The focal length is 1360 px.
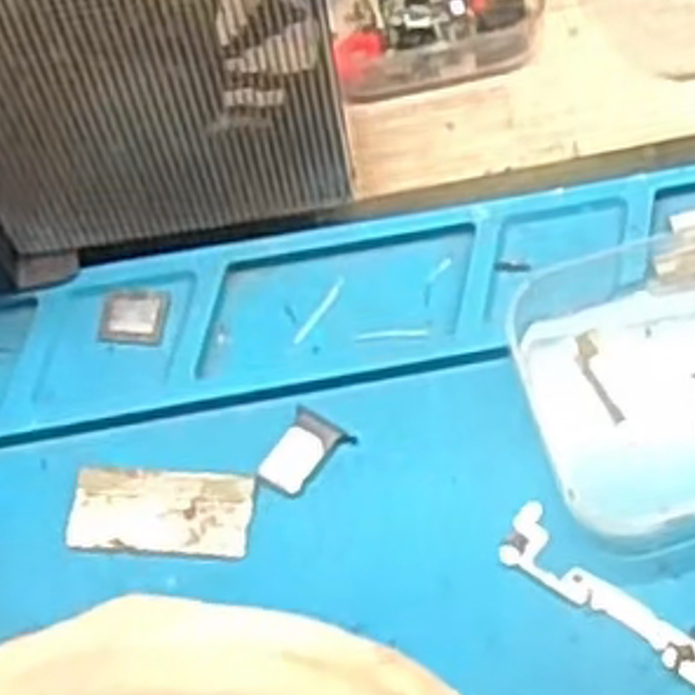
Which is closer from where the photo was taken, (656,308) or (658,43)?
(656,308)

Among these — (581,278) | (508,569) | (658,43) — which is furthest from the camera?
(658,43)

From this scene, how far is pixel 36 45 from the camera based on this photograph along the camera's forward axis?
0.28m

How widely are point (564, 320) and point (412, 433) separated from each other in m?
0.04

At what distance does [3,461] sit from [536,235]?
0.13 metres

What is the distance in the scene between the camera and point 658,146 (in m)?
0.34

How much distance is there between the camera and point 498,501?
0.29 metres

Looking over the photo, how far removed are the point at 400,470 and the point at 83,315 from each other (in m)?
0.08

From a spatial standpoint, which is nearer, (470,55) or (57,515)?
(57,515)

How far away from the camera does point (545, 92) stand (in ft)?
1.16

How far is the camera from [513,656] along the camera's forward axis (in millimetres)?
275

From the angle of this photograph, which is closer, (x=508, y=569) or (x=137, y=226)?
(x=508, y=569)

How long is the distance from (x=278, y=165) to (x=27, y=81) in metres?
0.06

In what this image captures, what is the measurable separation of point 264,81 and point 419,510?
0.10 m

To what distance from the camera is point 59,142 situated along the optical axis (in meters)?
0.30

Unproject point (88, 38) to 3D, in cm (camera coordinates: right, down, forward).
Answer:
(-5.1, -6.1, 28.3)

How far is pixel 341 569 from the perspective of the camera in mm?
288

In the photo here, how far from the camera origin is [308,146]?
319 mm

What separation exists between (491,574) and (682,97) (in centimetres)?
14.0

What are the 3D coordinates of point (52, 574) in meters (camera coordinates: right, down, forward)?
(-0.062, 0.048, 0.294)

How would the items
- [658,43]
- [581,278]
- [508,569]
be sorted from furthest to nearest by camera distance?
[658,43]
[581,278]
[508,569]

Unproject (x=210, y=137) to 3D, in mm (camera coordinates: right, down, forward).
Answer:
(-30, -46, 312)

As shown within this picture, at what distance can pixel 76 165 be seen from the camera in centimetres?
31.0
